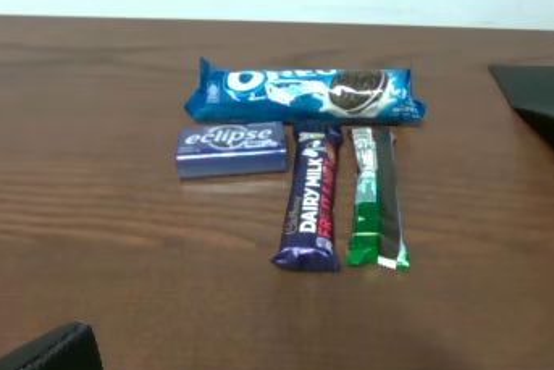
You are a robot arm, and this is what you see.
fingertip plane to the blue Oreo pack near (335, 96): 32 centimeters
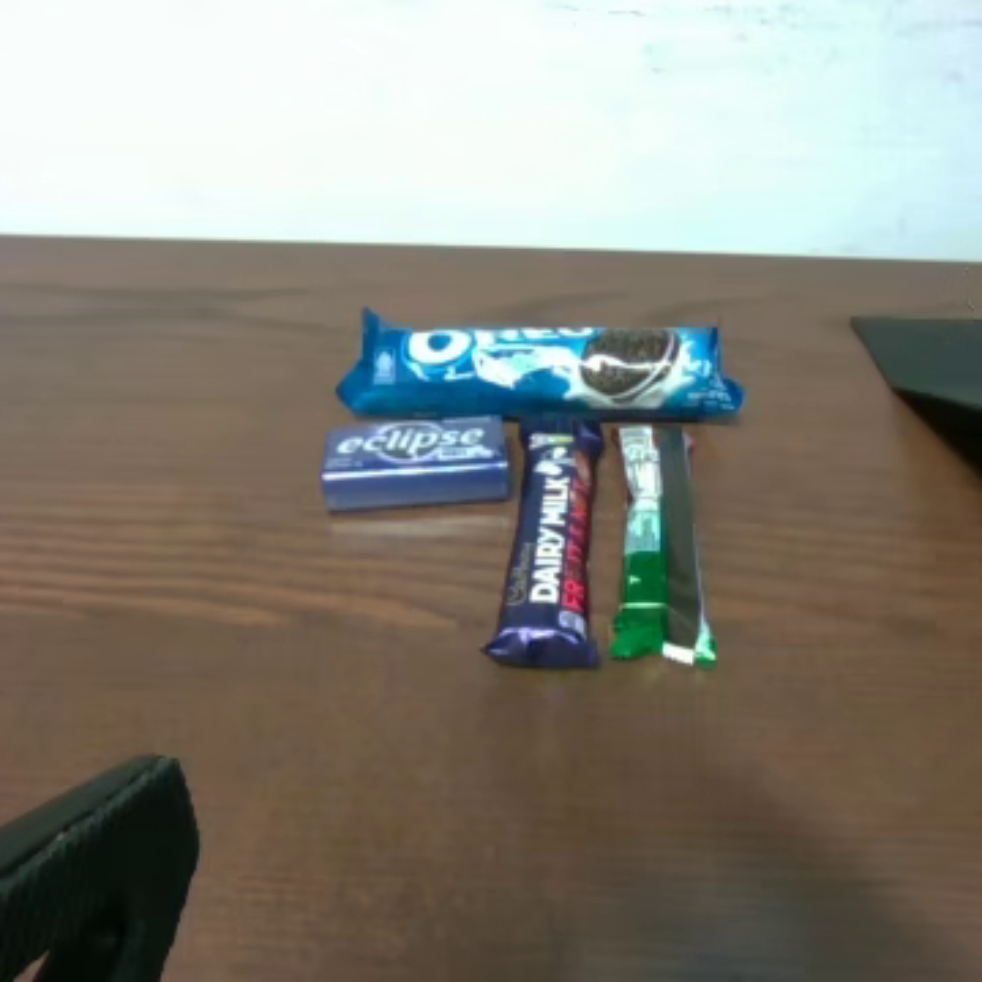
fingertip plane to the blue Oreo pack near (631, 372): 32 centimeters
